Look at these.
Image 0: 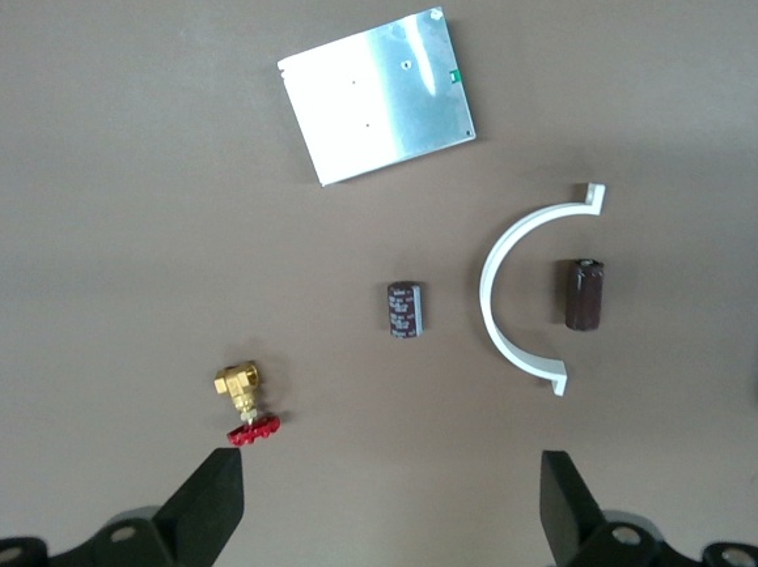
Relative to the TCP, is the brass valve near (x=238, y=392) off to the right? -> No.
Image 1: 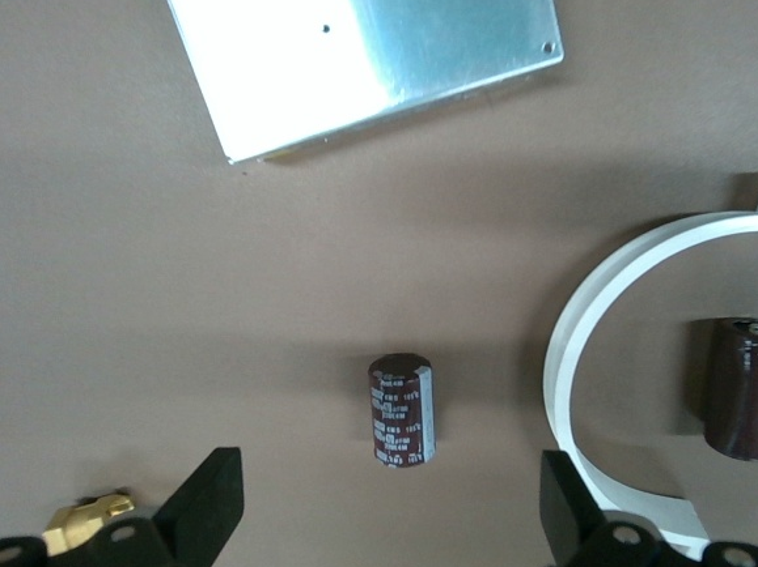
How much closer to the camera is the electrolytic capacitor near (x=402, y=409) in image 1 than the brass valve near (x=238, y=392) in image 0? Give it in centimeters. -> 26
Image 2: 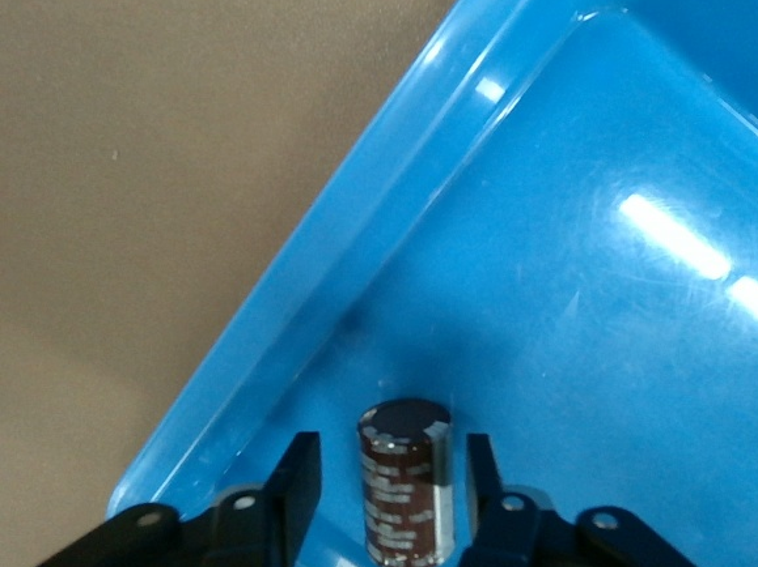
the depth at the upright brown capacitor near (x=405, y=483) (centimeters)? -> 15
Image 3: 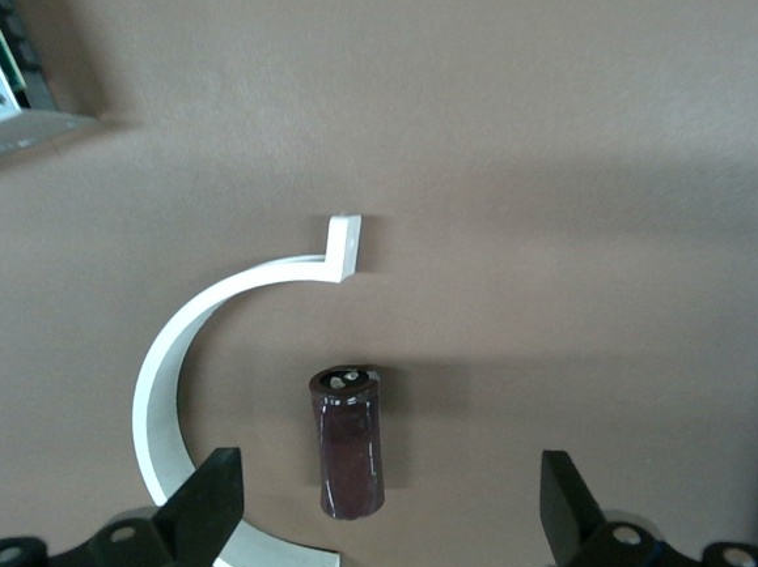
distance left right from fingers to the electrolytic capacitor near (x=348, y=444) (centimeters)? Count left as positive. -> +2
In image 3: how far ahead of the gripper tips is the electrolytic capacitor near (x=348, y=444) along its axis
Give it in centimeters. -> 5
